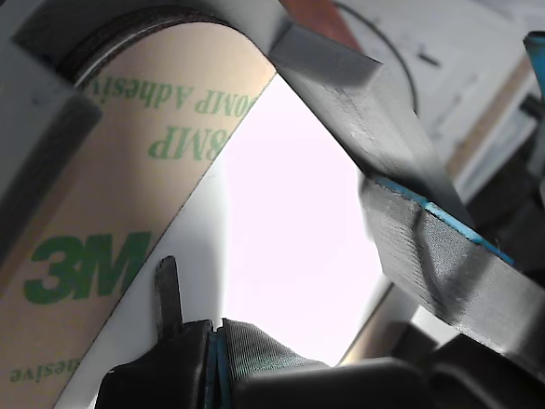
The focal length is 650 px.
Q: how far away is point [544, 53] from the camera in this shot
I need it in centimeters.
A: 14.1 centimeters
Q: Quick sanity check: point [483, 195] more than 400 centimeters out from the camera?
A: No
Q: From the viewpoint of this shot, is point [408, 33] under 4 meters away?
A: Yes
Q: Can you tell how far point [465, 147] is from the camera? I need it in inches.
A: 67.4 inches
